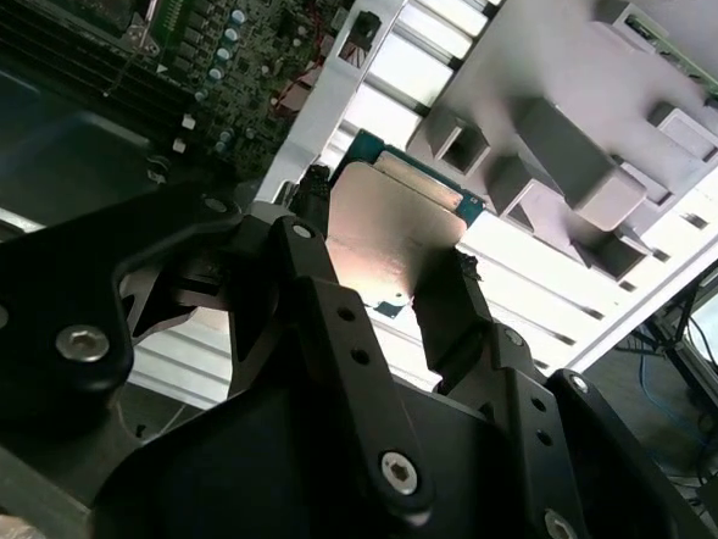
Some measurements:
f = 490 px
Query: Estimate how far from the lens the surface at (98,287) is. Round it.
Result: approximately 0.07 m
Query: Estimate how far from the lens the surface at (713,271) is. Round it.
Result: approximately 1.18 m
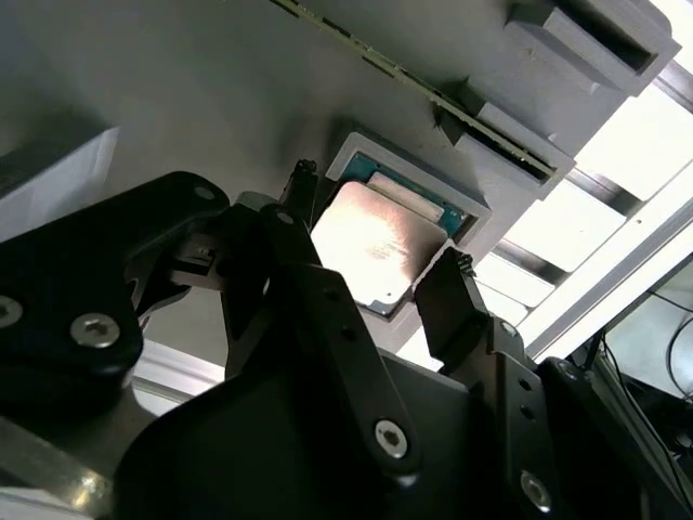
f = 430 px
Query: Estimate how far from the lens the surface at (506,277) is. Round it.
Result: approximately 0.19 m
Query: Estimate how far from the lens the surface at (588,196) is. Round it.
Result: approximately 0.17 m
